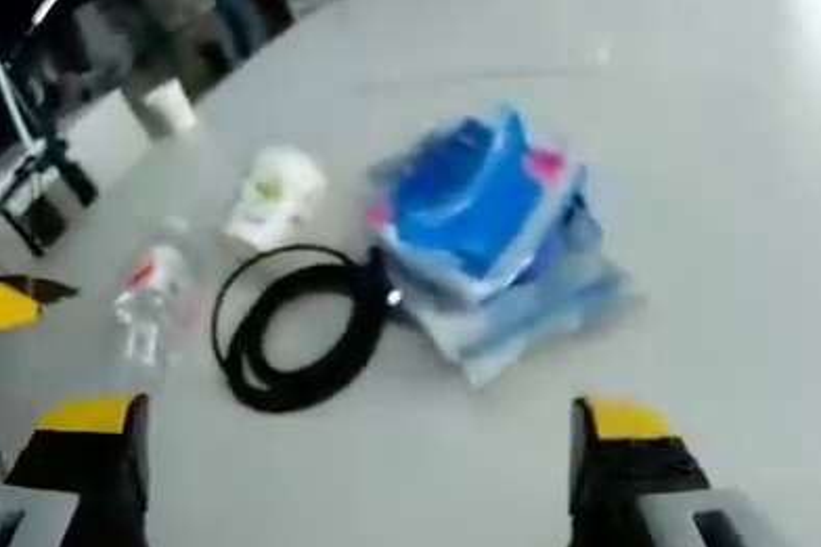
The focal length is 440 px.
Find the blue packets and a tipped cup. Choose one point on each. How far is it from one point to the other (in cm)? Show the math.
Blue packets: at (491, 225), depth ≈ 25.0 cm
Tipped cup: at (277, 195), depth ≈ 32.1 cm
Gap across the image ≈ 13.7 cm
Depth gap = 32.1 - 25.0 = 7.1 cm
Distance = √(gap across the image² + depth gap²) = √(13.7² + 7.1²) = 15.4 cm
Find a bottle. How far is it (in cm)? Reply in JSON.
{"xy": [153, 294], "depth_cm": 29.3}
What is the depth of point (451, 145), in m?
0.31
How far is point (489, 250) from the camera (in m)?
0.24
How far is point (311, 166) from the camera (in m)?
0.34
